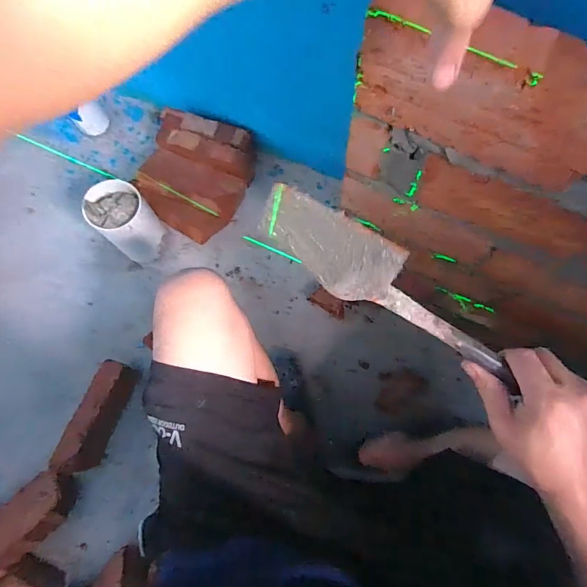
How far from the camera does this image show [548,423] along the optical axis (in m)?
0.300

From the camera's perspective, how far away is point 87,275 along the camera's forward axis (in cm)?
100.7

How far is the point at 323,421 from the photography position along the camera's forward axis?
2.832 ft

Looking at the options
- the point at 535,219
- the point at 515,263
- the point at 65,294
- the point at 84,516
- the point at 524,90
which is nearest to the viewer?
the point at 524,90

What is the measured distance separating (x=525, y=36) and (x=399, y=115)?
116 millimetres

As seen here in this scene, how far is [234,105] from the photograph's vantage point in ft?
3.082

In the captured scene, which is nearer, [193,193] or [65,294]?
[193,193]

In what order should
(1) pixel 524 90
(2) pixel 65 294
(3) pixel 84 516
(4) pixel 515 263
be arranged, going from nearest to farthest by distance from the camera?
(1) pixel 524 90 < (4) pixel 515 263 < (3) pixel 84 516 < (2) pixel 65 294

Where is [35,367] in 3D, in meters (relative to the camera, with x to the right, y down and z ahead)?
(-0.575, 0.167, 0.942)

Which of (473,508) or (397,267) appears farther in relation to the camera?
(473,508)

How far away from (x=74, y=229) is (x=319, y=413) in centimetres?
80.1

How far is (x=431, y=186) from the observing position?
0.461 meters

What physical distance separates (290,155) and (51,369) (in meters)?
0.752

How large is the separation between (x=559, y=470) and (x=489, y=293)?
0.392m

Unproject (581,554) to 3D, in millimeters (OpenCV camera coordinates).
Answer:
(232, 210, 296)

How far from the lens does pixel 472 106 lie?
0.331 meters

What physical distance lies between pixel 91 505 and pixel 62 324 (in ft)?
1.330

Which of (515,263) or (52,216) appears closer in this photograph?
(515,263)

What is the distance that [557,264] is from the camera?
0.474 meters

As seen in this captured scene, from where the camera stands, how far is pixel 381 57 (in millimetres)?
329

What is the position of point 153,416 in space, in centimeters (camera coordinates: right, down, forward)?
(-18.0, 16.1, 53.1)

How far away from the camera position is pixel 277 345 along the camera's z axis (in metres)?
0.909

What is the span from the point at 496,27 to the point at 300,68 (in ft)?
2.088
